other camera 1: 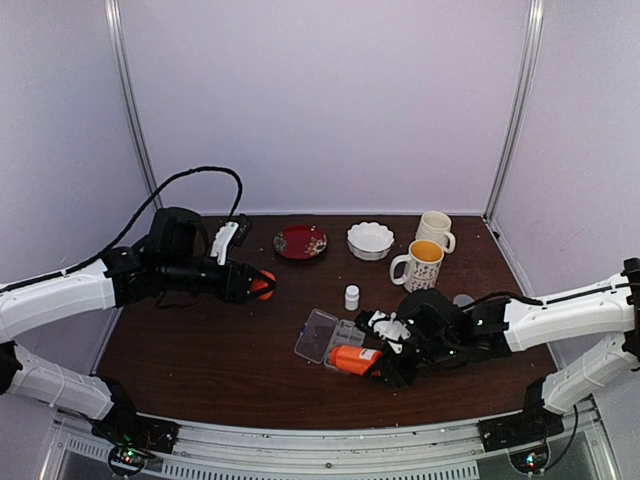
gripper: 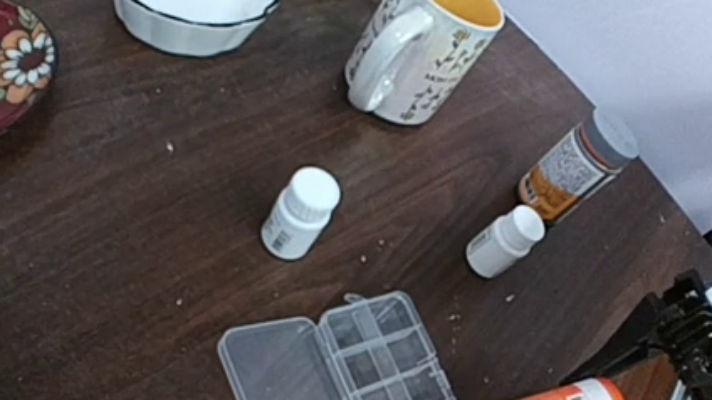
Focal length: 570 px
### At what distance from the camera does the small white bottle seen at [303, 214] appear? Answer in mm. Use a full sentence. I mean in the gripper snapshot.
The camera is separated from the small white bottle seen at [303, 214] by 321 millimetres.

